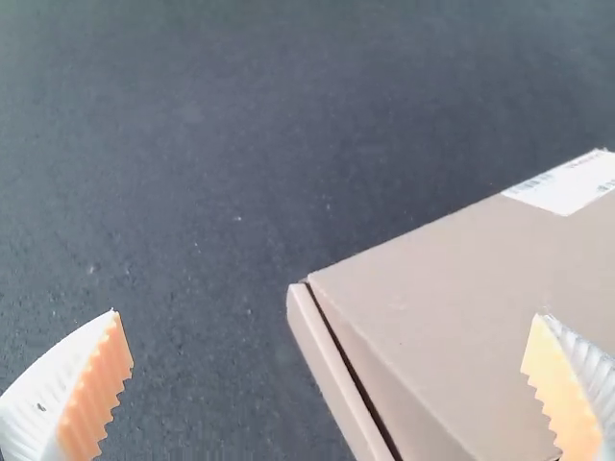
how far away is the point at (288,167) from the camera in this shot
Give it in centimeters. About 31.8 centimeters
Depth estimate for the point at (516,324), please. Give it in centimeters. About 18.4 centimeters
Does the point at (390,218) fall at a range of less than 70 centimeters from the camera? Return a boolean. True
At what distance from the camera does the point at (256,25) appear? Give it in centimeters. About 35.8 centimeters
